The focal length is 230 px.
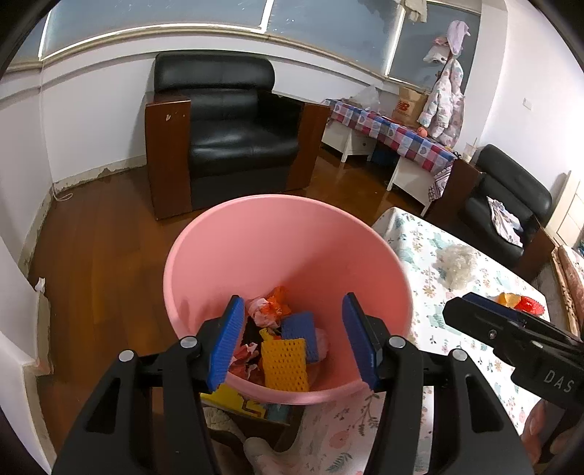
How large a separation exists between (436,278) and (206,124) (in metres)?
1.20

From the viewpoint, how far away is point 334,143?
1956 mm

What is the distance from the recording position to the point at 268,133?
1064 millimetres

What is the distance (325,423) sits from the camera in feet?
0.56

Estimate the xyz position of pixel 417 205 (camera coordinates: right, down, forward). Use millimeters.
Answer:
(1005, -284, 1611)

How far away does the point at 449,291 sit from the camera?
0.26 metres

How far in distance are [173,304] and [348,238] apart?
0.665 ft

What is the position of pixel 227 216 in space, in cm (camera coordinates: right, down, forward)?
(-7.2, -2.6, 23.9)

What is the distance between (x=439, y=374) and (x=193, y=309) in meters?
0.20

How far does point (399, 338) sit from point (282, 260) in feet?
0.82

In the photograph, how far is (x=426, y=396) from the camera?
144 mm

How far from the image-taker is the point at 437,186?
49.31 inches

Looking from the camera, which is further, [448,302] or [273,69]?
[273,69]

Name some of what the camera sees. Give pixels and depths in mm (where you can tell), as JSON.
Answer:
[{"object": "yellow mesh sleeve", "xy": [285, 363]}, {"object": "black leather armchair", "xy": [234, 135], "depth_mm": 954}, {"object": "blue mesh sleeve", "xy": [301, 333]}, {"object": "pink bin", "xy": [285, 234], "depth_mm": 290}]

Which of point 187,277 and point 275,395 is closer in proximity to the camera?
point 275,395

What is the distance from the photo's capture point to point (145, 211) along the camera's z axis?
94.5 centimetres

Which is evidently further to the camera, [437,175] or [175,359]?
[437,175]

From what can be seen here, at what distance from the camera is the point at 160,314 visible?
608 millimetres
